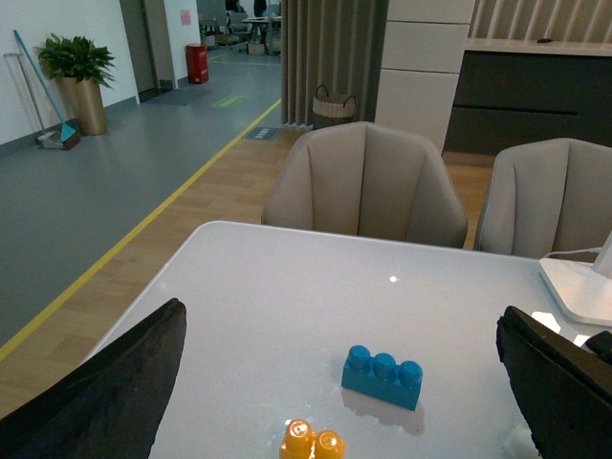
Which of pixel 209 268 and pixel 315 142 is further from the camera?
pixel 315 142

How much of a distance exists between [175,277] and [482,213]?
0.654 metres

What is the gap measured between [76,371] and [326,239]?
0.766 m

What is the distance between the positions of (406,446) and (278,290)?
0.323 metres

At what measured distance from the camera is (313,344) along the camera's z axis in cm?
55.4

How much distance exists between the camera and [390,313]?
2.038ft

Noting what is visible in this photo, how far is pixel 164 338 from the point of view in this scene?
8.6 cm

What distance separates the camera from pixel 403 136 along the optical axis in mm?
828

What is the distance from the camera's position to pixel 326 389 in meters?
0.487

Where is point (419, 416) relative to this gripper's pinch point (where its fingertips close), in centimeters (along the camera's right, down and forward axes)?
(12.9, 19.7, 35.5)

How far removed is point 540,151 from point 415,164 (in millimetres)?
254

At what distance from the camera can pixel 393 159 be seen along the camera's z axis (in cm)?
83.1

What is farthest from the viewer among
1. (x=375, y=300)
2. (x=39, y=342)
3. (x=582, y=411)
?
(x=39, y=342)

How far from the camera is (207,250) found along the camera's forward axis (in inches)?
30.54

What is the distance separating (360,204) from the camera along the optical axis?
87.9 centimetres

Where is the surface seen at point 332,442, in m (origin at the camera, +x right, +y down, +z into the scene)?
(0.027, 0.204, 0.373)

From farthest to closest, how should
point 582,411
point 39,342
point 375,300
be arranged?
1. point 39,342
2. point 375,300
3. point 582,411

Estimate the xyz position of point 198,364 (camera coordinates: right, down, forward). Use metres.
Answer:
(-0.145, 0.176, 0.517)

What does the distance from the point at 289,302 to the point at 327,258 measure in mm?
162

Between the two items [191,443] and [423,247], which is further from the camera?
[423,247]

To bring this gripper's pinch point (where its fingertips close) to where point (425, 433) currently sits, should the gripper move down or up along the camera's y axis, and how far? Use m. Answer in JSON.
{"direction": "down", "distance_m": 0.209}

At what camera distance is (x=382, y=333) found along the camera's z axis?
22.72 inches

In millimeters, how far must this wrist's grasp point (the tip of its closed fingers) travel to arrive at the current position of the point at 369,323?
517

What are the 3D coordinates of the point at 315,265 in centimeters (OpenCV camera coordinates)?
(1.9, 5.9, 74.2)

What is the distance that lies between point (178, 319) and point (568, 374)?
0.086m

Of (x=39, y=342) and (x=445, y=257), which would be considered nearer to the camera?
(x=445, y=257)

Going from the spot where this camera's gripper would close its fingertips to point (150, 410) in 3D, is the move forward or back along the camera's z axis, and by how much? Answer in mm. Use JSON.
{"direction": "back", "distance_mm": 19}
